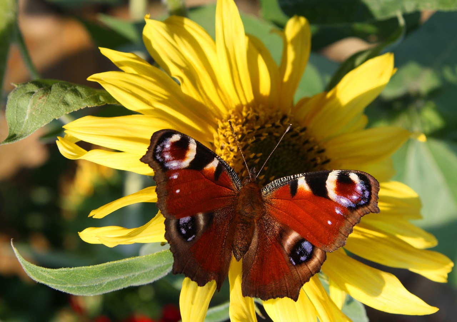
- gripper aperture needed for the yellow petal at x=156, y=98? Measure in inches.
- about 0.4in
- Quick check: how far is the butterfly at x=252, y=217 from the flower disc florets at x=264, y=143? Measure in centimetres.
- about 2.7cm
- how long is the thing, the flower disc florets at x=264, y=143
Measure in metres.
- about 0.030m
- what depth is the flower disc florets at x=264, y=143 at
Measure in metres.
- about 0.187m
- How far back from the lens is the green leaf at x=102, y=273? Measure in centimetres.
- about 15.2cm
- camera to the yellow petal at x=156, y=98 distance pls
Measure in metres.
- about 0.165m
